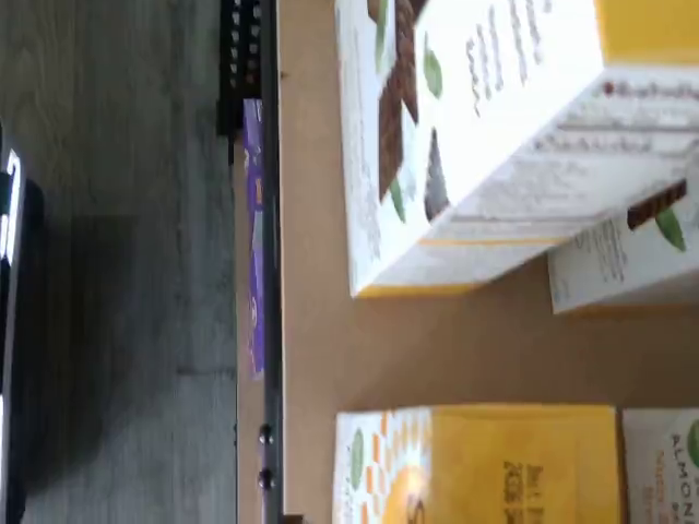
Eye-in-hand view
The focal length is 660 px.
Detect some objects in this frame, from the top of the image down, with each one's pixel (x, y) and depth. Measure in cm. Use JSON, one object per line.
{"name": "purple box", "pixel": [252, 109], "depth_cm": 77.0}
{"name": "yellow and white box", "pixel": [481, 138], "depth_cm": 13.9}
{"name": "yellow and white box", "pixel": [646, 255], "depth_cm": 23.2}
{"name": "yellow and white box", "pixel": [661, 445], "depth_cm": 26.4}
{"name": "yellow and white box", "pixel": [481, 464], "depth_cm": 14.1}

